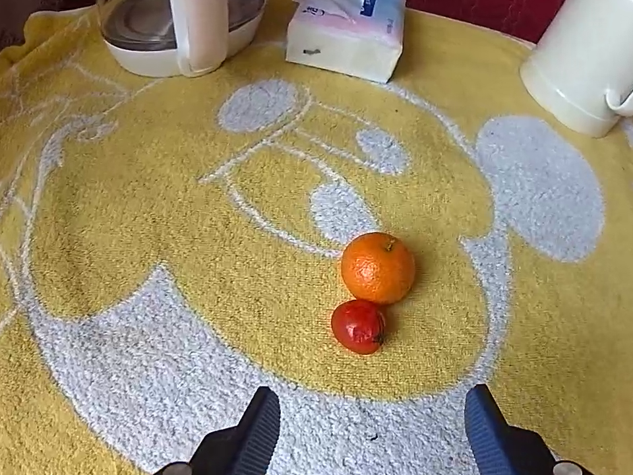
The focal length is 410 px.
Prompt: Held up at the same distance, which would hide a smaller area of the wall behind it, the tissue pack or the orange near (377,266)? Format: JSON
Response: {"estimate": "the orange"}

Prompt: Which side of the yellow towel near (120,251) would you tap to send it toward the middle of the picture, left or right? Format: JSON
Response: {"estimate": "left"}

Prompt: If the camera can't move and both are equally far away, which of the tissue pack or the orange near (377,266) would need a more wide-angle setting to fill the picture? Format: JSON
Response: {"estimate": "the tissue pack"}

